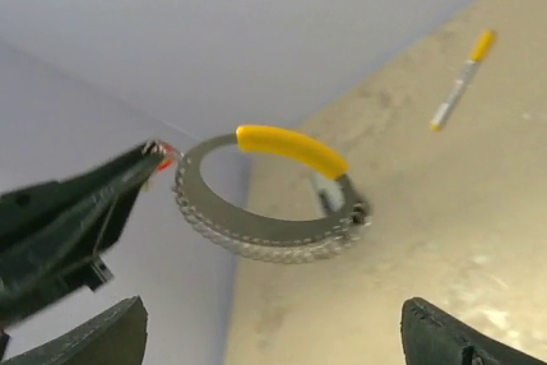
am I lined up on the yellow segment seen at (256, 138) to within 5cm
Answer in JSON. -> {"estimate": false}
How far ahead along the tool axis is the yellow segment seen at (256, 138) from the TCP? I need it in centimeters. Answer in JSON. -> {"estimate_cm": 16.4}
